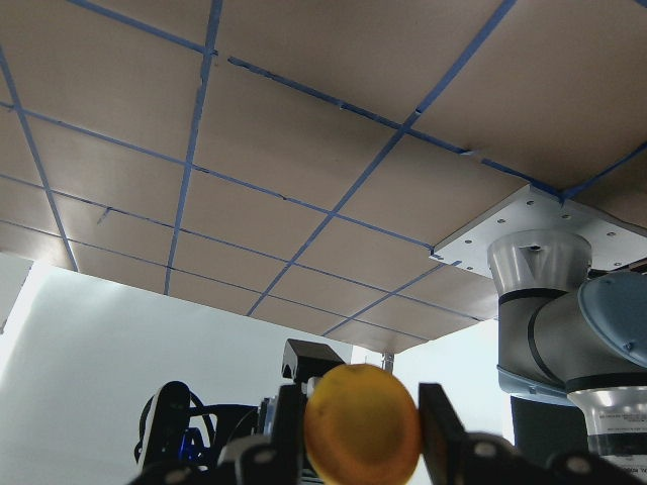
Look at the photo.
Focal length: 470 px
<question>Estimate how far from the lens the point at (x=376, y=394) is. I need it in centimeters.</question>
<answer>roughly 15 centimeters</answer>
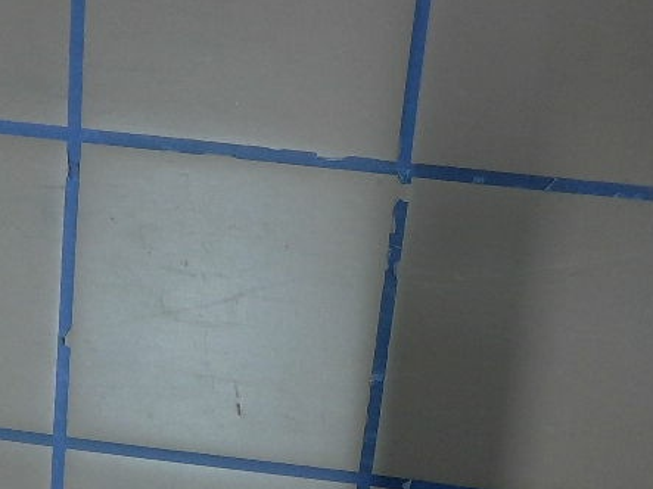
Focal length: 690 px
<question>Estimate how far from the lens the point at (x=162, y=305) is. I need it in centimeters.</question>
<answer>roughly 51 centimeters</answer>
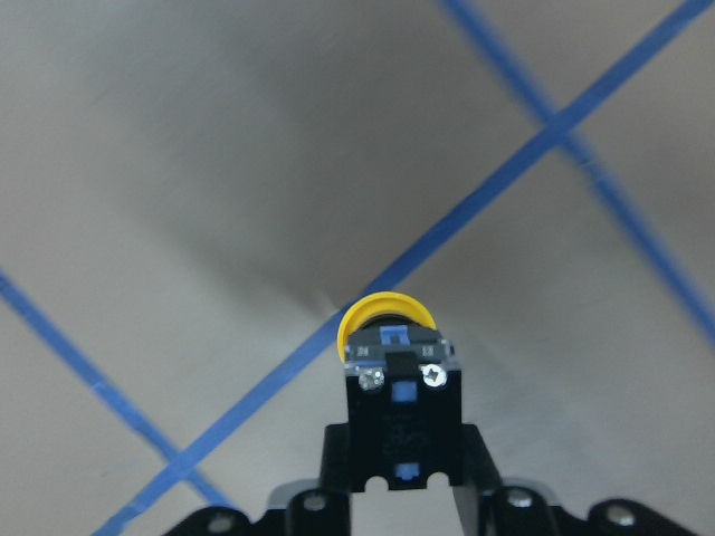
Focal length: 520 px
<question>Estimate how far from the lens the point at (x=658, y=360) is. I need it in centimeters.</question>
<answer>roughly 27 centimeters</answer>
